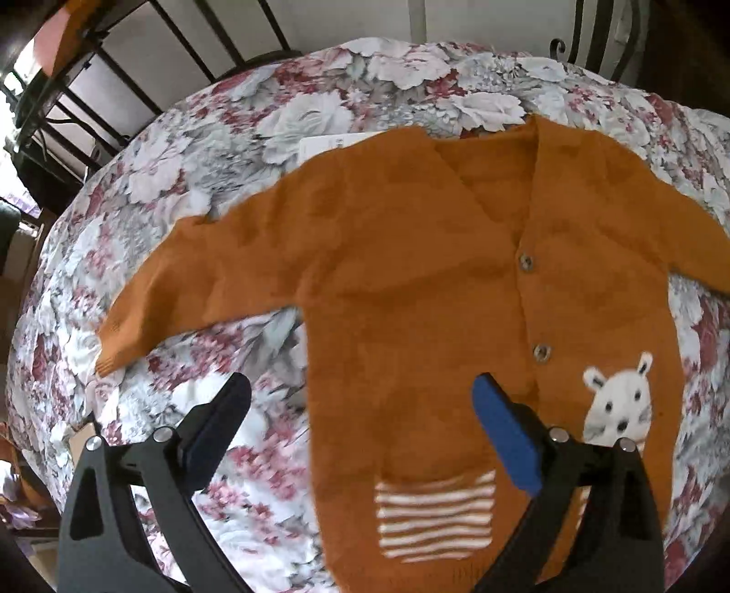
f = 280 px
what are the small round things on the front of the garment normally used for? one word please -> fastening
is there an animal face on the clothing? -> yes, a white one
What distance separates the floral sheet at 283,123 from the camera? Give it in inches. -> 11.3 in
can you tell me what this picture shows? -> an orange-brown knit cardigan with a white animal design and a striped patch is spread out on a floral cloth, with dark gripper fingers reaching in from the bottom.
